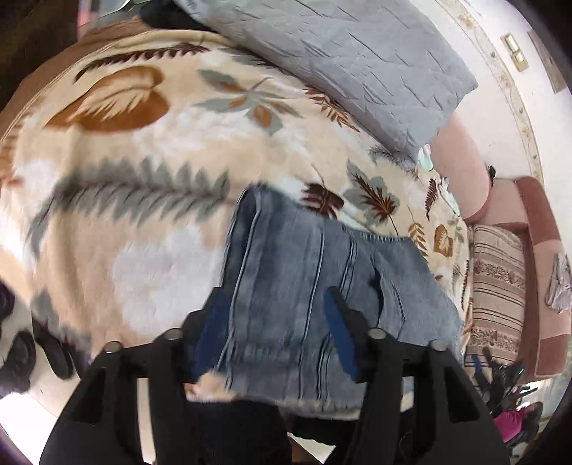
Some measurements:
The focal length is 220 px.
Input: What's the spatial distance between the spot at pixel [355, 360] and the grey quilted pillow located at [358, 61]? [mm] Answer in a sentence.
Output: The spot at pixel [355, 360] and the grey quilted pillow located at [358, 61] are 433 millimeters apart.
